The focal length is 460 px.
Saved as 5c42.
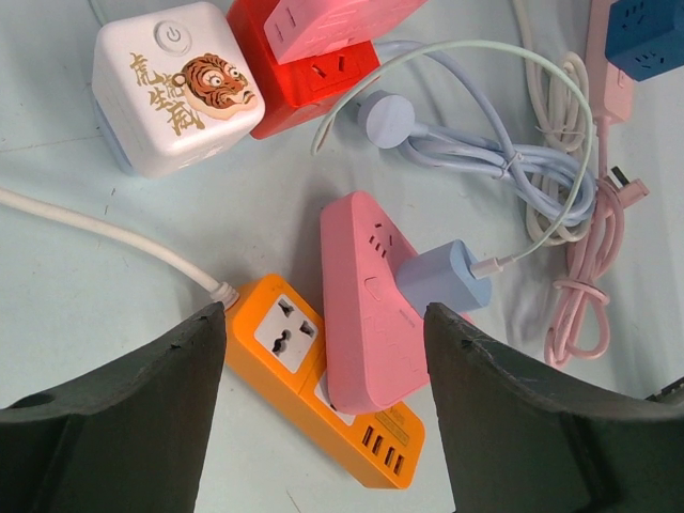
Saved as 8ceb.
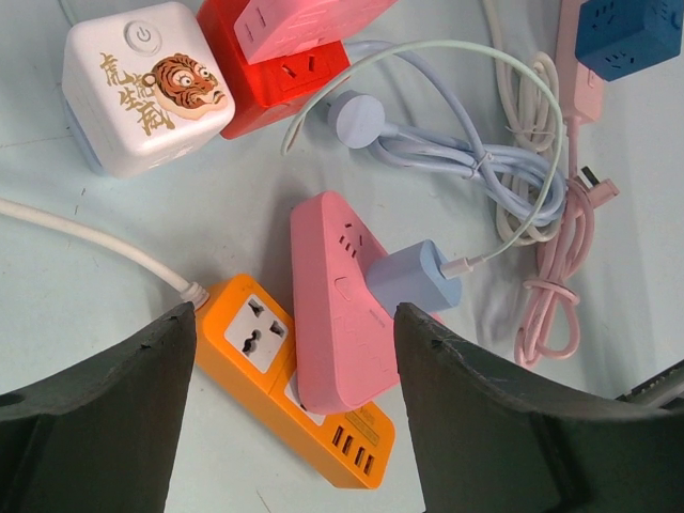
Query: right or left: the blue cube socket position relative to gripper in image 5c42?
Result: Right.
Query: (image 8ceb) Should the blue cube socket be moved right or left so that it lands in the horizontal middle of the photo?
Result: Left.
